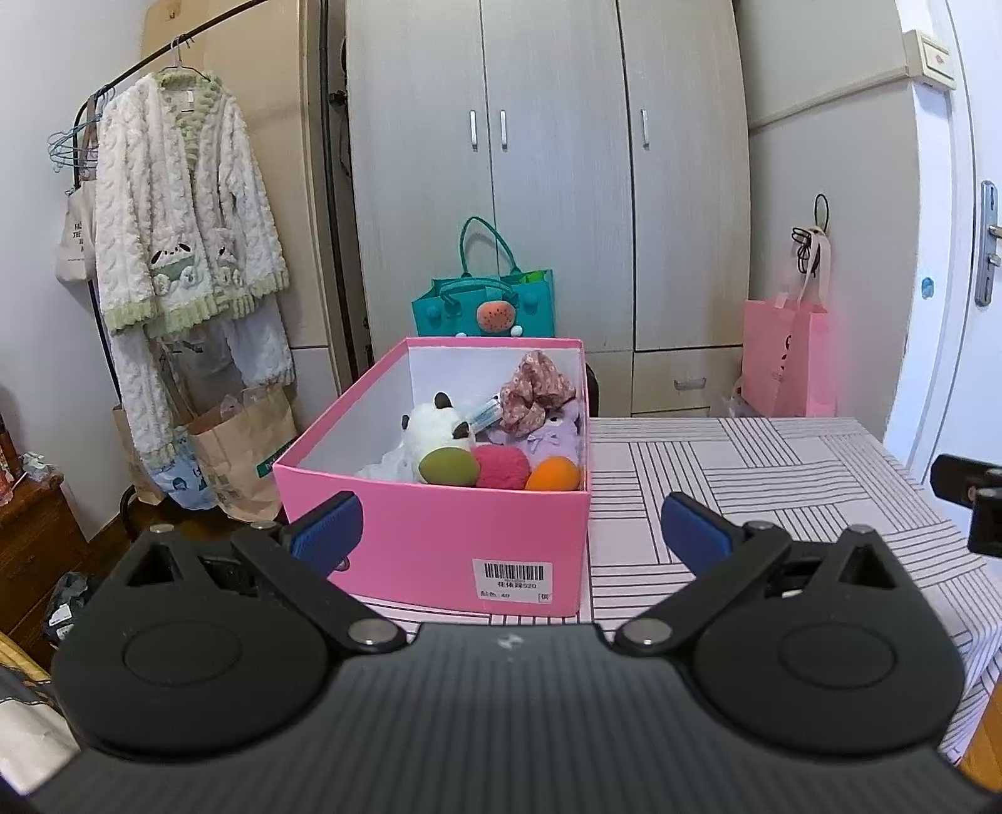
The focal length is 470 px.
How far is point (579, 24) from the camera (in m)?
0.92
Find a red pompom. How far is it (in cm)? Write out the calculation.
Location: (506, 468)
Endpoints: (480, 465), (529, 469)
Size in pixels = √((529 − 480)² + (469 − 465)²) = 49 px
Real size ≈ 4.6 cm
Distance = focal length × real size / size in pixels = 470 × 4.6 / 49 = 44.1 cm
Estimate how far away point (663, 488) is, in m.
0.44
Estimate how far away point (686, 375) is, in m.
1.29
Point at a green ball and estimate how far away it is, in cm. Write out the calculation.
Location: (450, 464)
Endpoints: (419, 466), (479, 466)
Size in pixels = 479 − 419 = 60 px
Real size ≈ 5.3 cm
Distance = focal length × real size / size in pixels = 470 × 5.3 / 60 = 41.5 cm
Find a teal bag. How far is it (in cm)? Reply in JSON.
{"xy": [443, 312], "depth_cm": 99.9}
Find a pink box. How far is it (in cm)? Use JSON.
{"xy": [426, 538], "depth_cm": 27.8}
